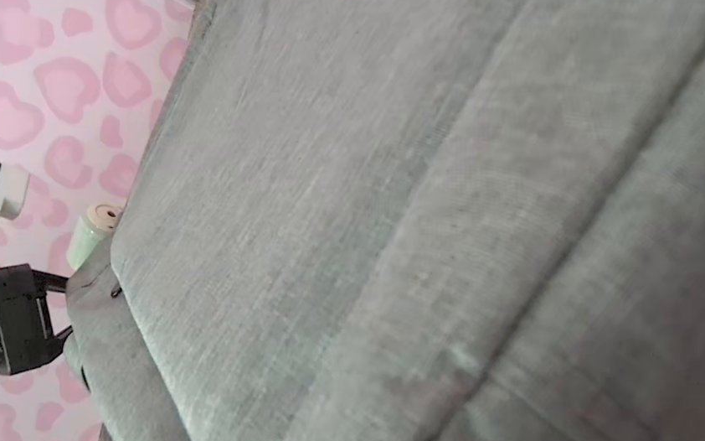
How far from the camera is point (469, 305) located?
0.279 feet

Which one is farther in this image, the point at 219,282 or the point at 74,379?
the point at 74,379

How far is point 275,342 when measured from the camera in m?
0.134

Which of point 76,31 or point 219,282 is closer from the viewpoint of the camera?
point 219,282

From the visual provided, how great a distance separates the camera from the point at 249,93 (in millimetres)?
259

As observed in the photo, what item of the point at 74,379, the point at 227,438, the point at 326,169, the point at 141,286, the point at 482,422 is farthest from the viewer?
the point at 74,379

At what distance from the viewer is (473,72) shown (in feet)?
0.410

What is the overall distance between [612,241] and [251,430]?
0.086m

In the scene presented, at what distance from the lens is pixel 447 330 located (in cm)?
8.5

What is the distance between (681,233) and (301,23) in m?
0.186

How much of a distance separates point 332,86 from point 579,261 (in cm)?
10.8

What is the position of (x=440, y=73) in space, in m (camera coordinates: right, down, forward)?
(0.018, -0.029, 0.134)

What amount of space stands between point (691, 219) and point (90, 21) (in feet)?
2.480

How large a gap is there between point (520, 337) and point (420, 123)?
0.060 m

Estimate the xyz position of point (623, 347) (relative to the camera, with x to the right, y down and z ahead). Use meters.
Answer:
(0.036, 0.016, 0.079)

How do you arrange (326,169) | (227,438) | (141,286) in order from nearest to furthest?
(227,438)
(326,169)
(141,286)

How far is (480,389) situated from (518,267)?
0.056ft

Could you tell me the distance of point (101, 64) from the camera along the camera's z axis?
705mm

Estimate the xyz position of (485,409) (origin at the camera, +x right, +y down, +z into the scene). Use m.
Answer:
(0.018, 0.025, 0.079)

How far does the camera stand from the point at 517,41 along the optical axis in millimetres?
108

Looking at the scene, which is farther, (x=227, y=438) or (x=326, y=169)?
(x=326, y=169)

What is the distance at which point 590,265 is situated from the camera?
81 mm

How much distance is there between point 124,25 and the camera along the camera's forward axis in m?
0.721
